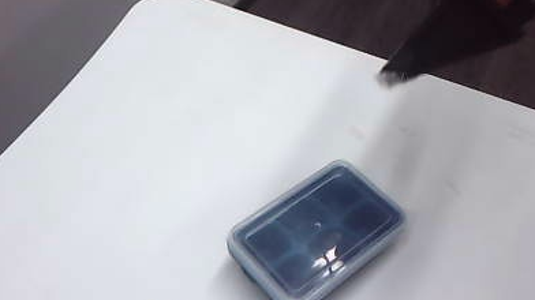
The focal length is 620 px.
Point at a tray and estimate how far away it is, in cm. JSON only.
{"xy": [318, 235], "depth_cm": 40.8}
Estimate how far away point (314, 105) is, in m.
0.551
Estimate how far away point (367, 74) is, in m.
0.585
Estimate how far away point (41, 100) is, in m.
1.092
